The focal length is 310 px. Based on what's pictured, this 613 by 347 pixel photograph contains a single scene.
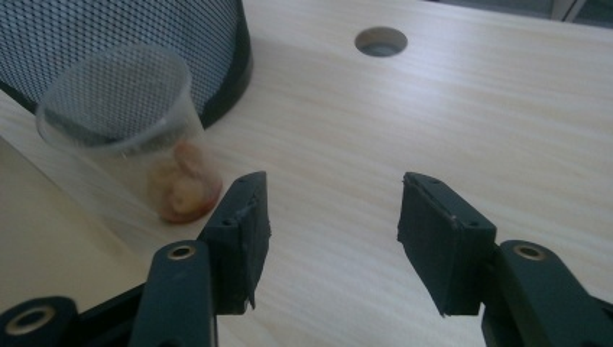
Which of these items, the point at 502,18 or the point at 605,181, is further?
the point at 502,18

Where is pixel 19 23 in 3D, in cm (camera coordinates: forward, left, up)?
(16.0, 14.6, 7.7)

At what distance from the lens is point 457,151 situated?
9.26 inches

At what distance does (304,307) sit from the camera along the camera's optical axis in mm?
185

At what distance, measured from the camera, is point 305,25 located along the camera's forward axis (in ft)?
1.101

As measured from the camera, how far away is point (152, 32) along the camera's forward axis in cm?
18.6

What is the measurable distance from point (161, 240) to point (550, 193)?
274 mm

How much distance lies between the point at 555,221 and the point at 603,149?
7.7 centimetres

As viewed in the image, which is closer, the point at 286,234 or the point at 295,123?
the point at 286,234

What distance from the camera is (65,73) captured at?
0.184 metres

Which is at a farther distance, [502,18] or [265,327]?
[502,18]

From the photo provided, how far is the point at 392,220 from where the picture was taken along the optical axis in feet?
0.693

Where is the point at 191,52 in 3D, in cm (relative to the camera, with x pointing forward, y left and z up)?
(21.7, 7.9, 8.5)

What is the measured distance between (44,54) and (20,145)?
168mm

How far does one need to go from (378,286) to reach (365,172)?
0.082m

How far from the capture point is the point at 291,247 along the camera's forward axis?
0.206m

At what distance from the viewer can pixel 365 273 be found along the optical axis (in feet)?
0.630
